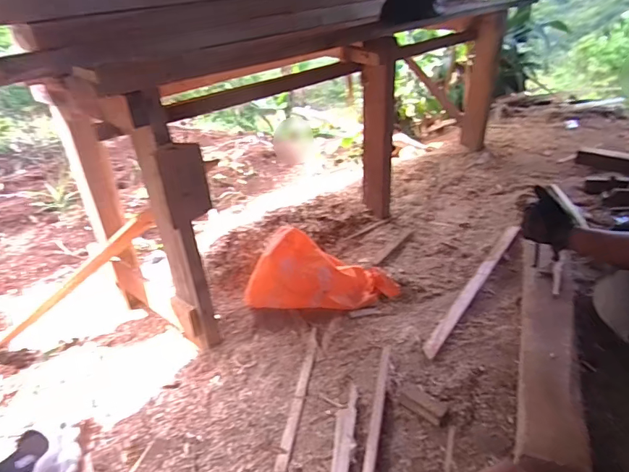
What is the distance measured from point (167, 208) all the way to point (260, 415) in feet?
1.71

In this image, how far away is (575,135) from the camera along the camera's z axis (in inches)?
95.08

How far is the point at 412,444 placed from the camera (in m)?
0.94

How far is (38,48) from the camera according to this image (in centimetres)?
95.6

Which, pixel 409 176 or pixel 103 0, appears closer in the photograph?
pixel 103 0

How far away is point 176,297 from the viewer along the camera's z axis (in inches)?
47.41

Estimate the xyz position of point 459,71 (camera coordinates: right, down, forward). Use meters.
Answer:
(0.875, -0.995, 2.678)

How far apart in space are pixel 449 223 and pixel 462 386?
84.3cm

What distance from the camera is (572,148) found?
2.33 m

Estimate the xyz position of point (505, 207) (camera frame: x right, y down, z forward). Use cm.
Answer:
(76.5, -11.4, 177.3)

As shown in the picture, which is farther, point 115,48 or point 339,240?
point 339,240

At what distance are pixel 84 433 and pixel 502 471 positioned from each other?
45.28 inches

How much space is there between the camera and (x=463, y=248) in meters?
1.58

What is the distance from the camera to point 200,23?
1.29 m

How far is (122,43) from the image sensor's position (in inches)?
45.06

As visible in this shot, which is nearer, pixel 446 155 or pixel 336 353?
pixel 336 353

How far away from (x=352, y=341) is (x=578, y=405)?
21.11 inches

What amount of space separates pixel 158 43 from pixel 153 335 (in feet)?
2.90

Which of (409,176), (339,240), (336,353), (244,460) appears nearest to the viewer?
(244,460)

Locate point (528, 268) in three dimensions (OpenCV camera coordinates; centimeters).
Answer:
(64.0, 9.7, 132.8)

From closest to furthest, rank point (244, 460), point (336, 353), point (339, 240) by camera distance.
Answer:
point (244, 460)
point (336, 353)
point (339, 240)

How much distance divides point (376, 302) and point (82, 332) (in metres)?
1.22

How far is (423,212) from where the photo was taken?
6.033 ft
